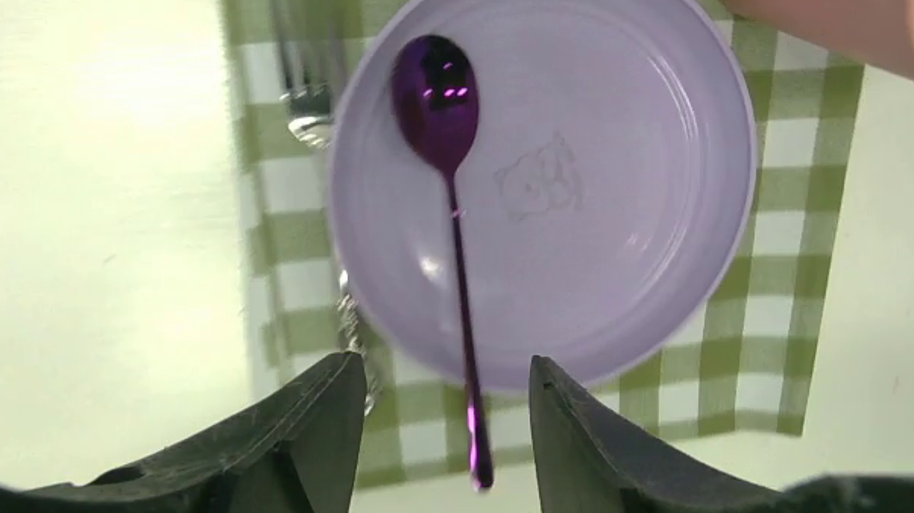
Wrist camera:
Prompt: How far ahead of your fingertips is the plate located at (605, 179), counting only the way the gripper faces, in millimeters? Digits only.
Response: 146

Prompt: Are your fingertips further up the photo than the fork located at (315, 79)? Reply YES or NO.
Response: NO

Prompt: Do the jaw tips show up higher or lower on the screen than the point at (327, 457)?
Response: higher

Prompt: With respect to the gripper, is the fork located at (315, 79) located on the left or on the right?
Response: left

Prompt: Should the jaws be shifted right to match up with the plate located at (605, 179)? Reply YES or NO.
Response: YES

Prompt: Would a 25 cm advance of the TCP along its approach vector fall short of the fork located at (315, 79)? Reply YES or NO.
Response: NO

